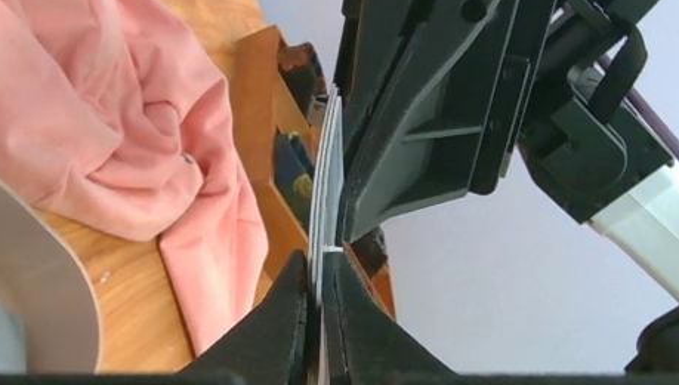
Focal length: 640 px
**Is distance camera to the spot at pixel (x=672, y=351) smaller than 90 cm?**
Yes

**distance camera the spot at pixel (x=6, y=117)
No need to be exact.**
Approximately 27 cm

**How far back from the lens is the spot at pixel (x=401, y=367)? No need to be exact.**
Approximately 8 cm

**Camera-to-spot at pixel (x=512, y=129) range? No need to be exact.**
Approximately 23 cm

**What is the distance between the camera and the spot at pixel (x=323, y=339)? No need to be exact.**
Approximately 10 cm

**Quick one: the spot at pixel (x=431, y=119) nearer the lens than the spot at pixel (x=395, y=271)?**
Yes

**How far would I have to move to get from the spot at pixel (x=401, y=367) to the spot at pixel (x=431, y=119) in a straight line? No need to be exact.**
Approximately 14 cm

**Please determine how far apart the spot at pixel (x=6, y=117) and the spot at pixel (x=395, y=271) are. No need to be exact.**
Approximately 69 cm

